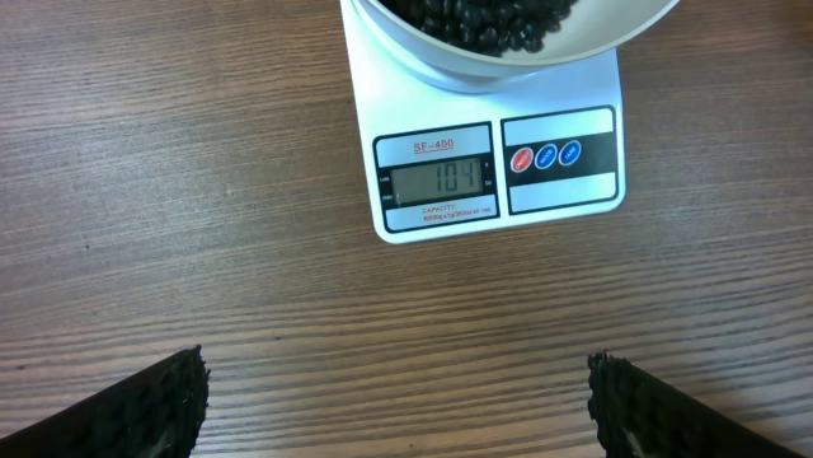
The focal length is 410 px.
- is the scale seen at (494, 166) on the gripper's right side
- yes
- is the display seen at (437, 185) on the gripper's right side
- yes
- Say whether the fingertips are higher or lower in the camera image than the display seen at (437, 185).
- lower
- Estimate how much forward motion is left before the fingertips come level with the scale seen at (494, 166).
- 15.9 centimeters
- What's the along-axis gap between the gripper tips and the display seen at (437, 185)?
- 15.4 centimeters
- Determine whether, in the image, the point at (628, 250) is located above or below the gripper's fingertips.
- above
